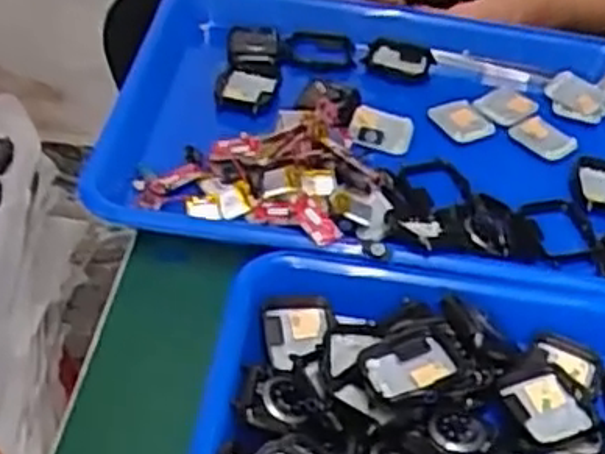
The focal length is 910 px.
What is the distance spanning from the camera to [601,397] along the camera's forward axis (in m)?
0.43

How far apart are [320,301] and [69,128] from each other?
1133mm

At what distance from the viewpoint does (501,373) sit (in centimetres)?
42.5

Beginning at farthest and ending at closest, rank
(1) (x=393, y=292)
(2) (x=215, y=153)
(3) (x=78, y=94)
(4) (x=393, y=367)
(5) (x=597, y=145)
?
(3) (x=78, y=94), (5) (x=597, y=145), (2) (x=215, y=153), (1) (x=393, y=292), (4) (x=393, y=367)

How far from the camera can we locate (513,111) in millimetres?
603

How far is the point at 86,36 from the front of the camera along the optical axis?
1277mm

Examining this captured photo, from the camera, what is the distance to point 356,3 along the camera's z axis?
2.155ft

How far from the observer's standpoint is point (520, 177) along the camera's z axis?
56.4cm

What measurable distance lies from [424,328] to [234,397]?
0.09 meters

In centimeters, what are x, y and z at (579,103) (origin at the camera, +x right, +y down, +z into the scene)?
(18.1, -8.1, 59.5)

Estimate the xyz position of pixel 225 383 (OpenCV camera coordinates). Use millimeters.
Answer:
(-35, 71, 414)

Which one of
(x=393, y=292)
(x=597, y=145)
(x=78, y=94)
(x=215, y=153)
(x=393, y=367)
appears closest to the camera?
(x=393, y=367)

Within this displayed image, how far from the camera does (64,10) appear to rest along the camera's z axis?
4.078ft

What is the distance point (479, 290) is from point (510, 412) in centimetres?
6.5

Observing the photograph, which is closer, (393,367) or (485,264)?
(393,367)

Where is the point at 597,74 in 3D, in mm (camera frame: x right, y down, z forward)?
(206, -107, 635)

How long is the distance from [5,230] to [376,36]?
32.6 cm

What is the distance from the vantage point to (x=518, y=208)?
21.07 inches

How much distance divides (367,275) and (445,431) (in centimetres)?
10.0

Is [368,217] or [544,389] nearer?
[544,389]

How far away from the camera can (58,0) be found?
1231 millimetres

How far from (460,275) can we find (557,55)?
236 mm

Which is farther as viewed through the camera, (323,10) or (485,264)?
(323,10)
